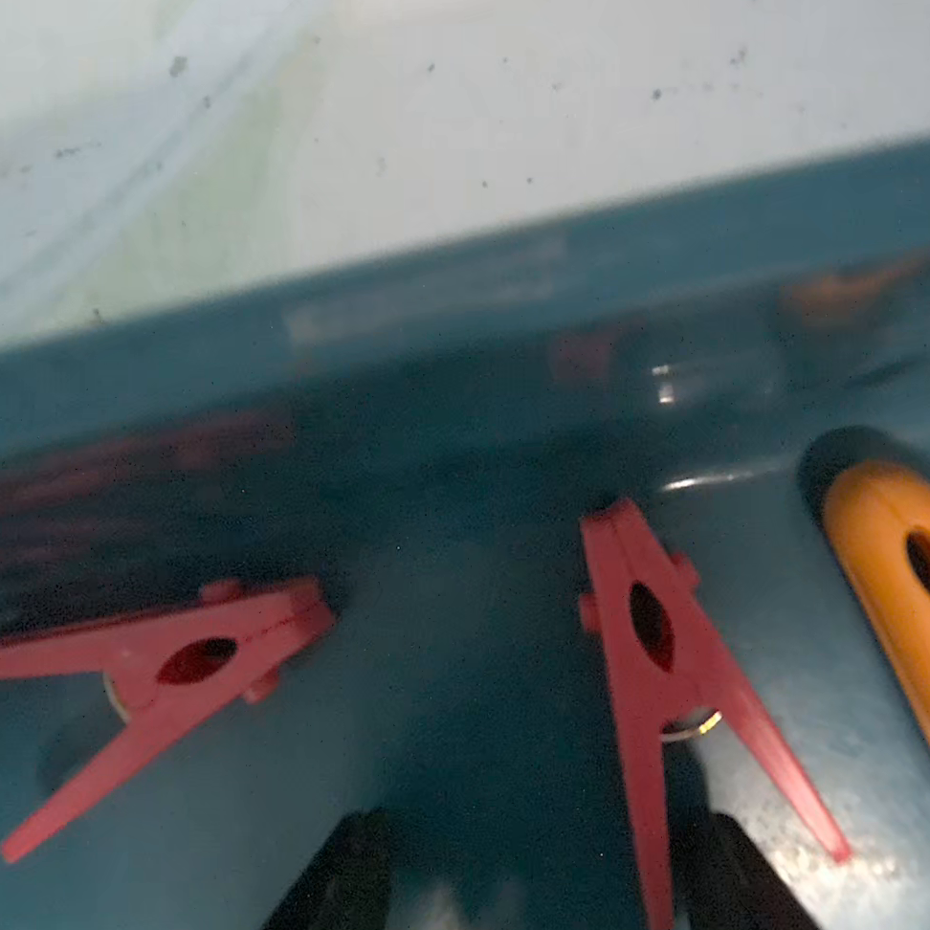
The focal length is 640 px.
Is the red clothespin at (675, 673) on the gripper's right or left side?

right

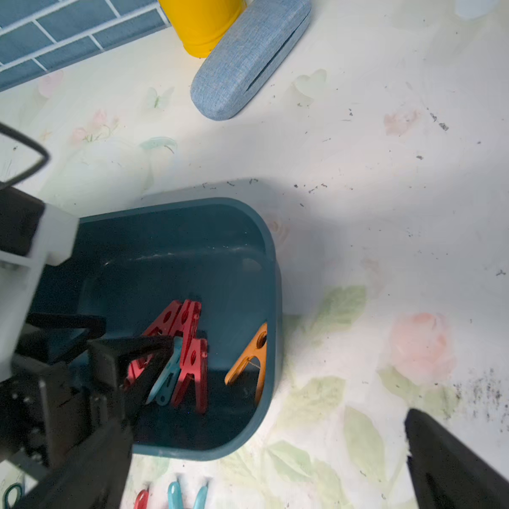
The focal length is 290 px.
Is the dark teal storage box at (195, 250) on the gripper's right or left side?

left

